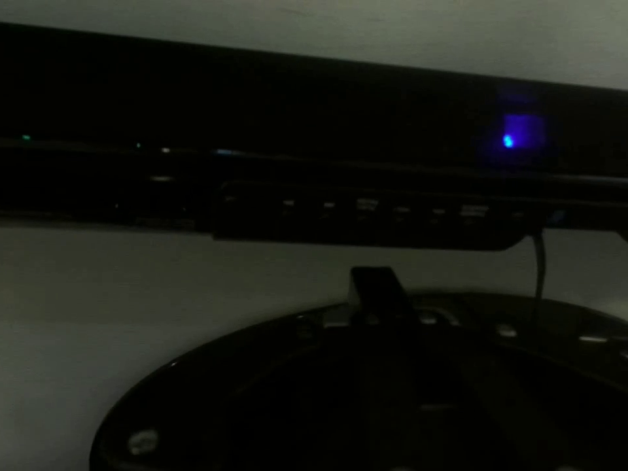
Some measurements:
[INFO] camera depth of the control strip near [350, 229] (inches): 6.6
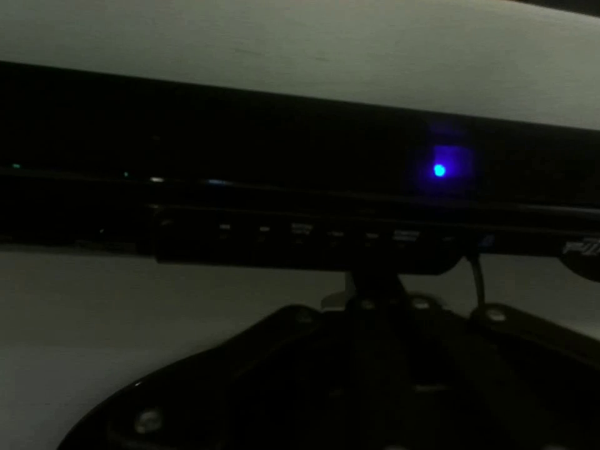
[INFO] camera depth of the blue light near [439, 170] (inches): 6.9
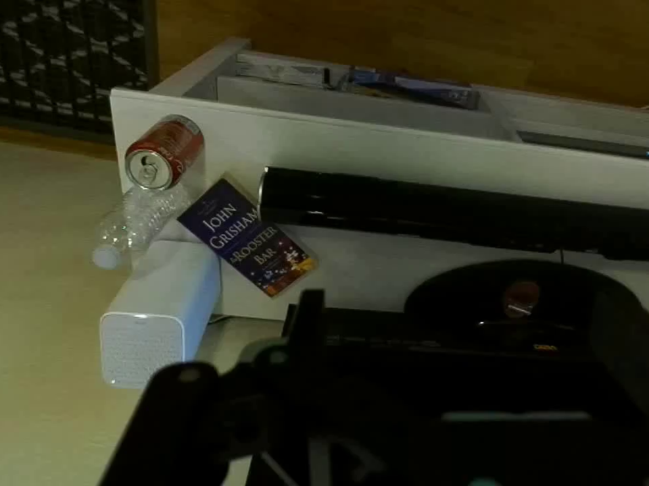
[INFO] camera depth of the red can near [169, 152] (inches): 24.1
